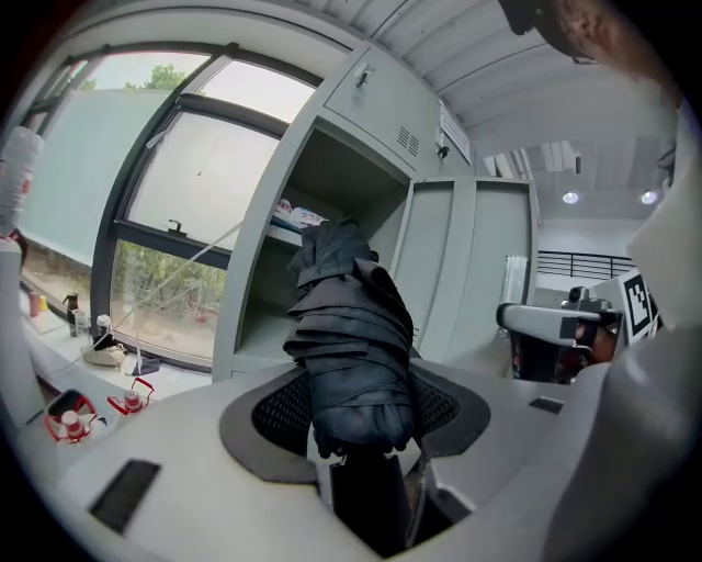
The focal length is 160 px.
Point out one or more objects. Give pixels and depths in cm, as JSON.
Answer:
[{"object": "umbrella", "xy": [353, 336], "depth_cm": 8.9}]

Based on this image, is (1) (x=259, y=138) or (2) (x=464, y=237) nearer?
(2) (x=464, y=237)

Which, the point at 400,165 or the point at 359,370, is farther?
the point at 400,165

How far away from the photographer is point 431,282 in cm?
28.1

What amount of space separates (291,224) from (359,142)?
0.21m

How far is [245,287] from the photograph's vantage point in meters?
0.20

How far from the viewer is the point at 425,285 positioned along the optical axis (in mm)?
288

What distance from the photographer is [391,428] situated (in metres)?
0.07

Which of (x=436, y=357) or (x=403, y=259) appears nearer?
(x=436, y=357)

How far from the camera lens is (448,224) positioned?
0.28 metres

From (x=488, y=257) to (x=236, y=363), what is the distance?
441mm

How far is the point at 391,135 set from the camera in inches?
11.60

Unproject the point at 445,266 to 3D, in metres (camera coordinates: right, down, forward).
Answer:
(0.163, -0.025, 0.265)

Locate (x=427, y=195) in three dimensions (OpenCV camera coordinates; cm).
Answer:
(16.3, -18.3, 31.9)

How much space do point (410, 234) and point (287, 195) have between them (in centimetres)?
48.9

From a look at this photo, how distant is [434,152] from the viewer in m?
0.37

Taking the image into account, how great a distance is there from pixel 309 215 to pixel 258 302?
1.362 ft

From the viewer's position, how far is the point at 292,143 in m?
0.21
